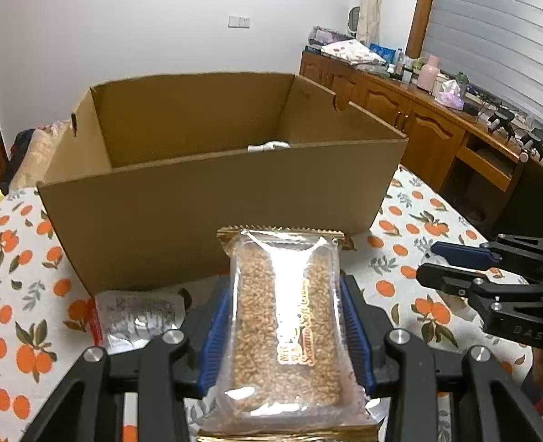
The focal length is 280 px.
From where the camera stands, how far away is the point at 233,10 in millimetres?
1623

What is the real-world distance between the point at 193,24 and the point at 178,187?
80.36 inches

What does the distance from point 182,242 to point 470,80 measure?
1.955m

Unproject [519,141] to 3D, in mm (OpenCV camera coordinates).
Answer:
(1331, -416, 1015)

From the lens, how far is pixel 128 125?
1.088 feet

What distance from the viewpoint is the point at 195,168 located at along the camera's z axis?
6.44 inches

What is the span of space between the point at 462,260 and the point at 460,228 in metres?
0.210

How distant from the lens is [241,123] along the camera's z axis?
41.1 cm

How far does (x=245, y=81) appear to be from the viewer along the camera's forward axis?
1.215ft

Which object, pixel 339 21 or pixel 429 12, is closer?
pixel 429 12

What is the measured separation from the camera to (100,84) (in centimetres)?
28.0

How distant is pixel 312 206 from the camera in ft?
0.793

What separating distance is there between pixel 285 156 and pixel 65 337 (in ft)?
0.760

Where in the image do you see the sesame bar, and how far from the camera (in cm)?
(284,332), 10.1 cm

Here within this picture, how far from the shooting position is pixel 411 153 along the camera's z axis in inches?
55.70

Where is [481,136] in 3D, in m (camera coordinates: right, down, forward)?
(0.976, -0.388, 0.995)

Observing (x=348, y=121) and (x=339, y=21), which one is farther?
(x=339, y=21)

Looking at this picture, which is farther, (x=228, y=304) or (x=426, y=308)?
(x=426, y=308)
